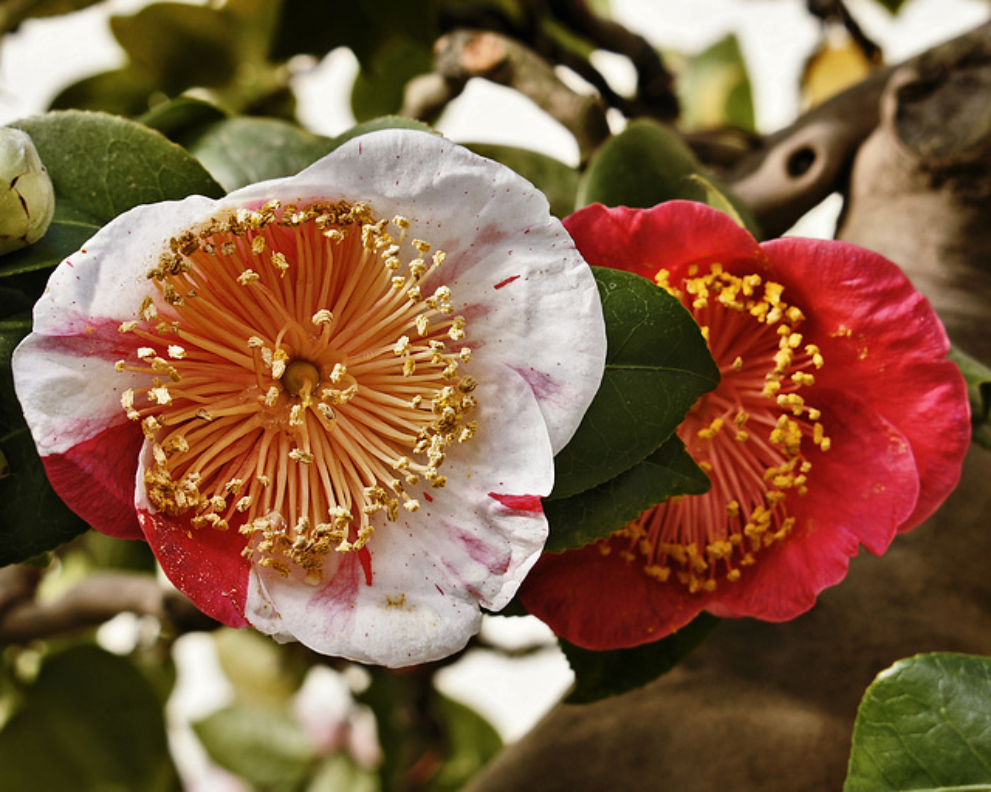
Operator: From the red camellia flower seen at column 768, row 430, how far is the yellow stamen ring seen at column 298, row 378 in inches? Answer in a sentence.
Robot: From the red camellia flower seen at column 768, row 430 to the yellow stamen ring seen at column 298, row 378 it is 3 inches.
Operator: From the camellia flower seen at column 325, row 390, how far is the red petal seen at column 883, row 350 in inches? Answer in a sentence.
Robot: From the camellia flower seen at column 325, row 390 to the red petal seen at column 883, row 350 it is 3 inches.
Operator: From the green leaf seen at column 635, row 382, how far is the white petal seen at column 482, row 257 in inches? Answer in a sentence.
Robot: From the green leaf seen at column 635, row 382 to the white petal seen at column 482, row 257 it is 1 inch.
